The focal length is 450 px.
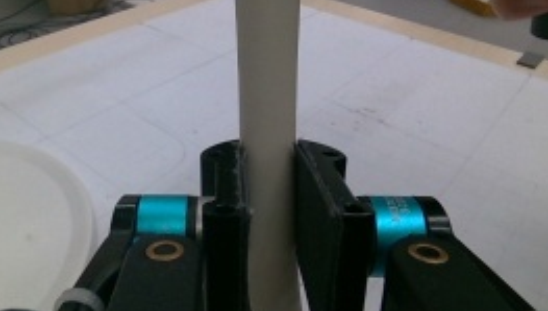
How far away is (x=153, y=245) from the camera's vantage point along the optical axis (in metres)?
0.070

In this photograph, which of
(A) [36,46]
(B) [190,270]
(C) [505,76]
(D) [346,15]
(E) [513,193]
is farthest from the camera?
(D) [346,15]

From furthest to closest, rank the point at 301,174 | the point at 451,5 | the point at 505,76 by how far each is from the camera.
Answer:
the point at 451,5 > the point at 505,76 > the point at 301,174

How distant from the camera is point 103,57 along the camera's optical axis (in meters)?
0.445

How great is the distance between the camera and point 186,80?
0.422 meters

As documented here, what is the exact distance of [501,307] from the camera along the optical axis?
0.062 metres

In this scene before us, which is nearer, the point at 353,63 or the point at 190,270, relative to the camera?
the point at 190,270

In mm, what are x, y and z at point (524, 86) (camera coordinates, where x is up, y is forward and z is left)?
(67, 469, -242)

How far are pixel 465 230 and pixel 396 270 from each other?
24.9cm

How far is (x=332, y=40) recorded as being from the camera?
0.524m

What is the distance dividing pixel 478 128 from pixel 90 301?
1.283 feet

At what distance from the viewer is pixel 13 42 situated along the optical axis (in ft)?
6.138

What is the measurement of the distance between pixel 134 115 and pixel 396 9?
243.4 cm

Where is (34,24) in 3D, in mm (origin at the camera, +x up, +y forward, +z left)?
(631, 2054, 1149)

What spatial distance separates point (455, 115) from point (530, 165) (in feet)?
0.246

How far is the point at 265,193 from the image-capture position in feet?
0.303

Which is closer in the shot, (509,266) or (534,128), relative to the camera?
(509,266)

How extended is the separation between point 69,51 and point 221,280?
444 mm

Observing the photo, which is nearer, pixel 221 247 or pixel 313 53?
pixel 221 247

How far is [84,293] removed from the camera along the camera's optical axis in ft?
0.211

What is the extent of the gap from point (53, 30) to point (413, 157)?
2.085 m

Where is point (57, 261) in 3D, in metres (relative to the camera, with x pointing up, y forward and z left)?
(-0.057, 0.230, 0.116)

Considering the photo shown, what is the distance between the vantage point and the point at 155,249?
6.9 centimetres
